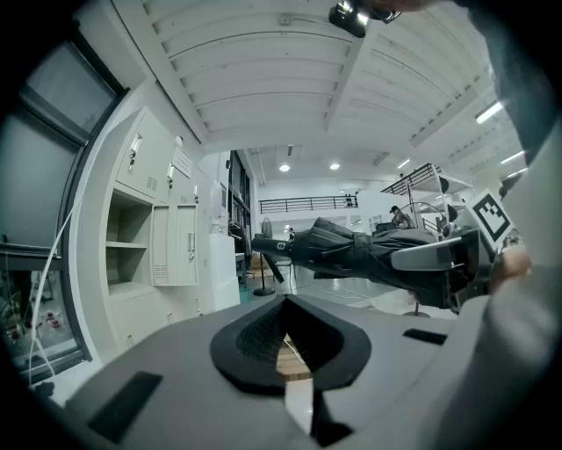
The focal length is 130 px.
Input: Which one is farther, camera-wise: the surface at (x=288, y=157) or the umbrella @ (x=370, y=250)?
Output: surface at (x=288, y=157)
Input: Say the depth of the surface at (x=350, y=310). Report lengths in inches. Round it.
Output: 3
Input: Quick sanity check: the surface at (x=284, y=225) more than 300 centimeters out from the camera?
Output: Yes.
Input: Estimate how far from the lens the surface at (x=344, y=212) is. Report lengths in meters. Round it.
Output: 6.60
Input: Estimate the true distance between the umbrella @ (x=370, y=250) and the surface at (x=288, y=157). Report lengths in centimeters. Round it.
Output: 596
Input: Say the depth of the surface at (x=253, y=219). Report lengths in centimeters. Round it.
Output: 609
